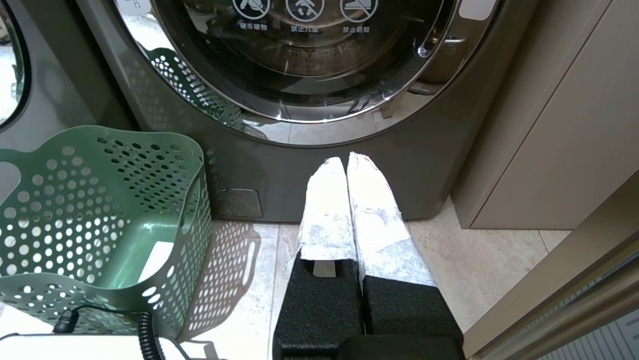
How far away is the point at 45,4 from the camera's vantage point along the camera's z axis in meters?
0.517

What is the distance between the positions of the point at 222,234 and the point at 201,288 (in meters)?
0.144

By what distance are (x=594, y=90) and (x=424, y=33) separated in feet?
0.956

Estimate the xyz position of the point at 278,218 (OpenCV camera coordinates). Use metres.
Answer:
(-0.102, 0.093, 0.879)

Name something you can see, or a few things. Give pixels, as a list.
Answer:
- black cable (66, 321)

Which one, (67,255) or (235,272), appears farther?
(235,272)

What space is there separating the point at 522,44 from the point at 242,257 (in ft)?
2.324

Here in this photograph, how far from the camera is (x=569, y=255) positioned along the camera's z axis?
1.201 feet

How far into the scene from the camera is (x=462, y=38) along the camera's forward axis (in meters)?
0.505

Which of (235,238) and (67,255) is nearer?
(67,255)

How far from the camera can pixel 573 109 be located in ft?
1.912

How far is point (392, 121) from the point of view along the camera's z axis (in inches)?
24.33

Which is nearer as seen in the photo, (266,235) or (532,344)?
(532,344)

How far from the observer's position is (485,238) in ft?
2.893

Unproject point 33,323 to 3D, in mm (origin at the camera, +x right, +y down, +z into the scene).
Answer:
(-604, 303, 731)

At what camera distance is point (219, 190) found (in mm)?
798

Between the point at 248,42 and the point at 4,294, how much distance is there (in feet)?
1.740

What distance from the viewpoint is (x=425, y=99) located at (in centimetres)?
58.7
